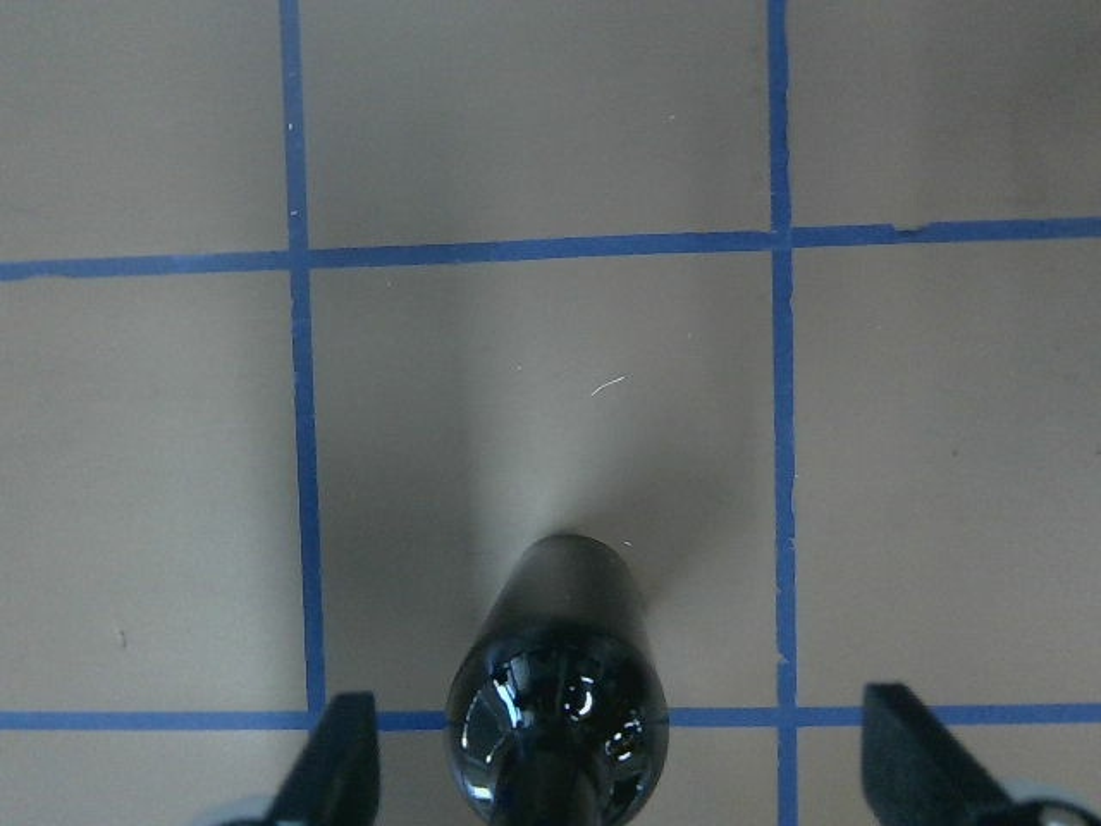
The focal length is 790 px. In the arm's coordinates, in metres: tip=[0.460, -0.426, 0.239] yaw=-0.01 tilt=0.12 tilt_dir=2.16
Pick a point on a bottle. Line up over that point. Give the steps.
Bottle: pixel (556, 704)
Where the gripper would land: (613, 531)
Error right in the picture ≈ -0.017 m
Error up in the picture ≈ -0.026 m
Picture right, in the arm's axes = (cos(yaw), sin(yaw)) = (cos(-0.01), sin(-0.01)) = (1.000, -0.010)
Picture up, in the arm's axes = (-sin(yaw), cos(yaw)) = (0.010, 1.000)
Move = error right × picture right + error up × picture up = -0.017 × (1.000, -0.010) + (-0.026) × (0.010, 1.000) = (-0.017, -0.026) m
Target = tip + move = (0.460, -0.426) + (-0.017, -0.026) = (0.443, -0.452) m
Length of the move = √((-0.017)² + (-0.026)²) = 0.031 m
Lined up already (within 0.02 m)? 0.031 ≥ 0.02, so no
